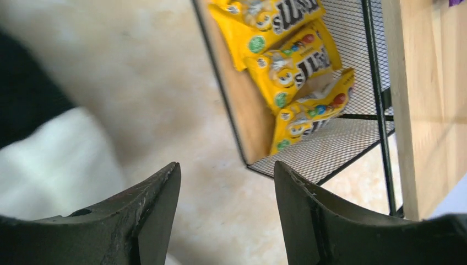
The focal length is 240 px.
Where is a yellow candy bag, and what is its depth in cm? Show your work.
Location: (310, 111)
Opposite edges: (302, 97), (321, 126)
Size in the image = sqrt((321 - 302)^2 + (126 - 97)^2) = 35 px
True size ≈ 3.8 cm
Distance from the camera = focal length * true size / size in the image = 240 * 3.8 / 35 = 26.1 cm
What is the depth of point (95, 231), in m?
0.056
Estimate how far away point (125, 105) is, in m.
0.204
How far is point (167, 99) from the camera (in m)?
0.221
